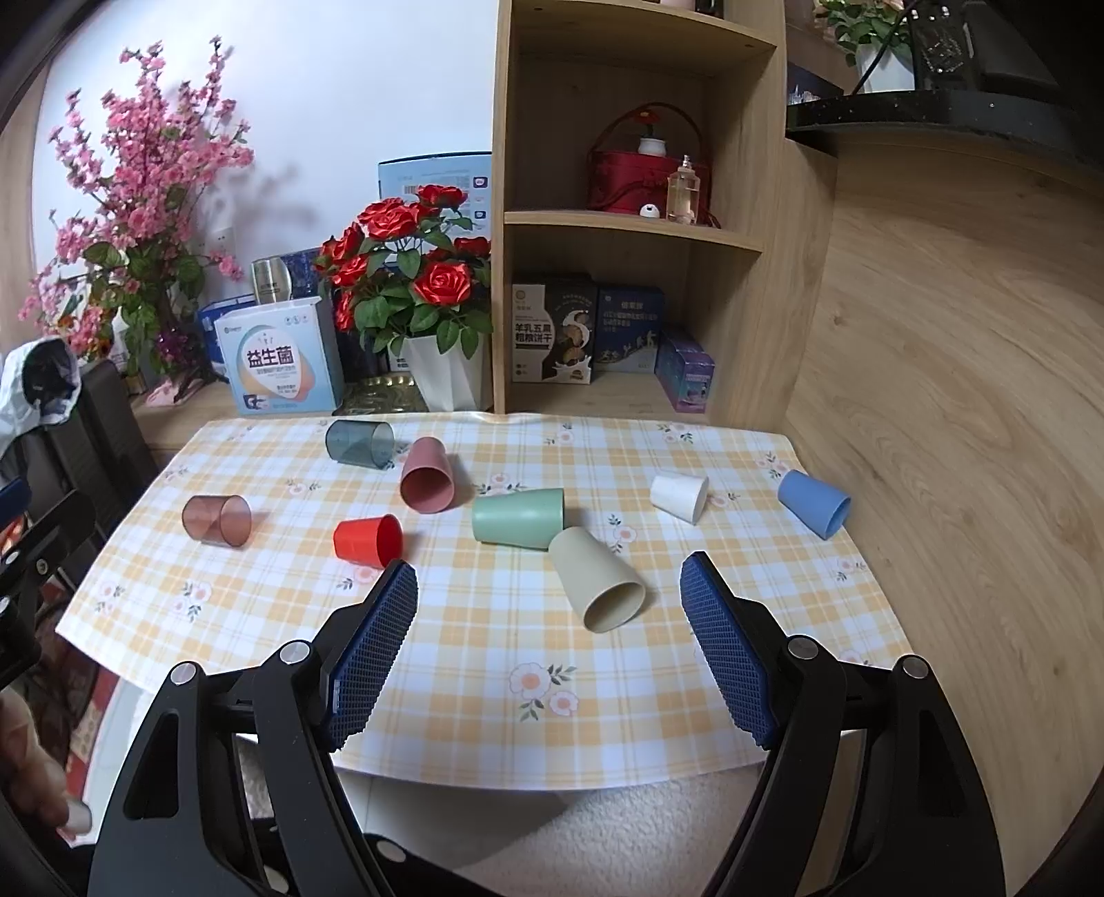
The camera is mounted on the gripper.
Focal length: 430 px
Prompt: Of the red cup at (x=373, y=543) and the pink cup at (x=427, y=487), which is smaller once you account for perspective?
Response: The red cup

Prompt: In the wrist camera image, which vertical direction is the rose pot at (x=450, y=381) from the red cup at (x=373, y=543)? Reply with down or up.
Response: Up

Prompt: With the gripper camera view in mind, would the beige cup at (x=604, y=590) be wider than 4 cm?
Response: Yes

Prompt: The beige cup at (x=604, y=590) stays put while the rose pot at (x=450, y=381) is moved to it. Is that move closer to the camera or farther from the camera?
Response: Closer

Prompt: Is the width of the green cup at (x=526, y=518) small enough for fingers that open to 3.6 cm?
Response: No

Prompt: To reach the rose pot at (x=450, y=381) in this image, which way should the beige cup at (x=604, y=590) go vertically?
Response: Up

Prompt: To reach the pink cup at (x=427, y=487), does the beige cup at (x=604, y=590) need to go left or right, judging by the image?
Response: Left

